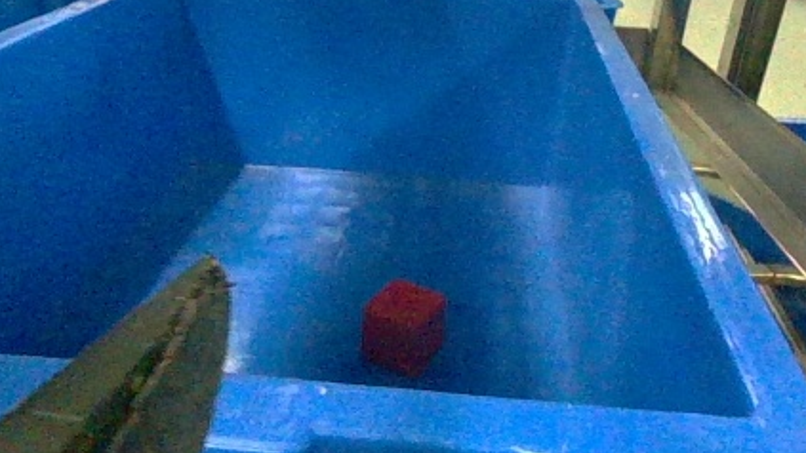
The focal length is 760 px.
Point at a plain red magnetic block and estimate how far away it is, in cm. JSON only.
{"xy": [406, 316], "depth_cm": 41.7}
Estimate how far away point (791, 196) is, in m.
0.708
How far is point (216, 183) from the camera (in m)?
0.634
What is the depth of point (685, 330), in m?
0.236
